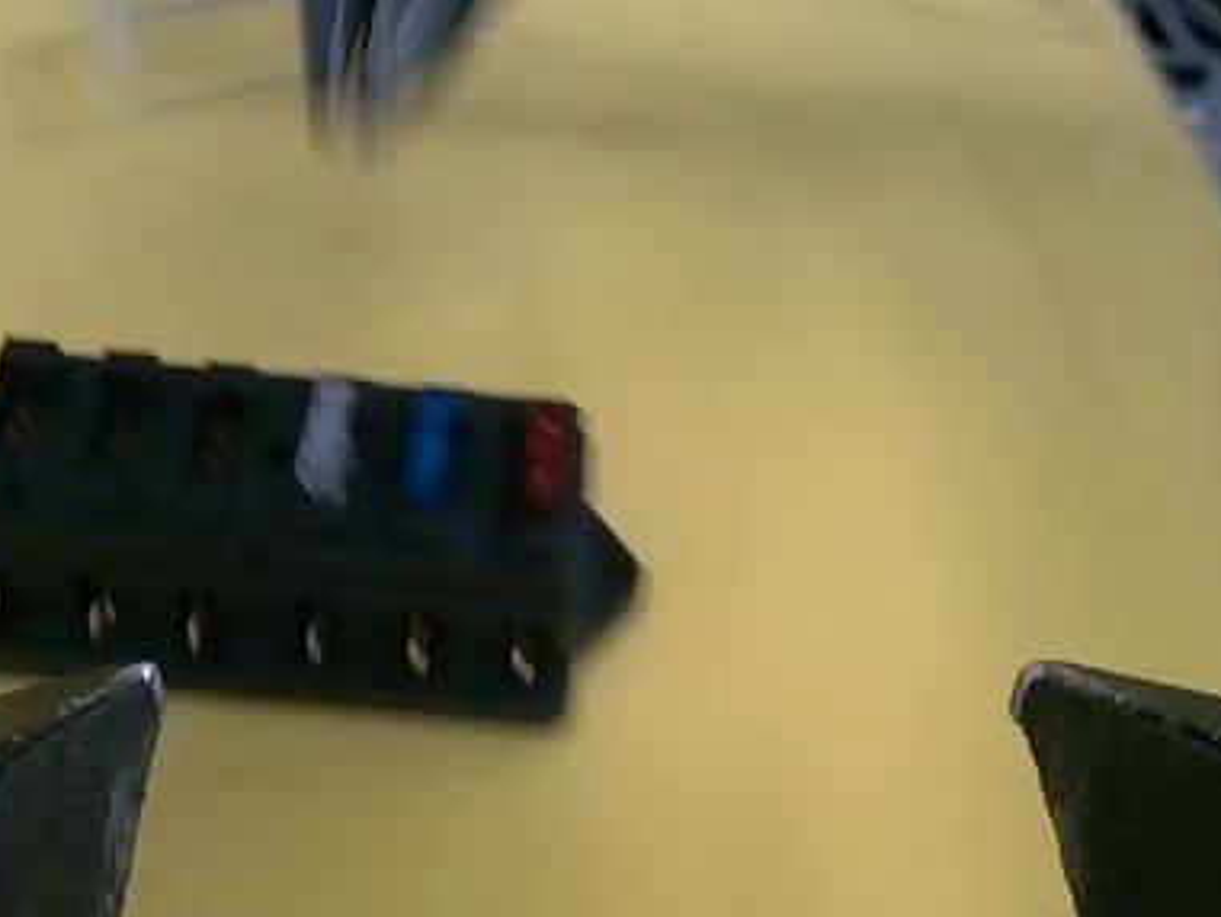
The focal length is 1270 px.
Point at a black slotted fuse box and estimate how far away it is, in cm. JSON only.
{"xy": [293, 537], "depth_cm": 17.2}
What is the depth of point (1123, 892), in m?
0.08
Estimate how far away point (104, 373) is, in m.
0.18
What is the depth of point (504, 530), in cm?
17.6
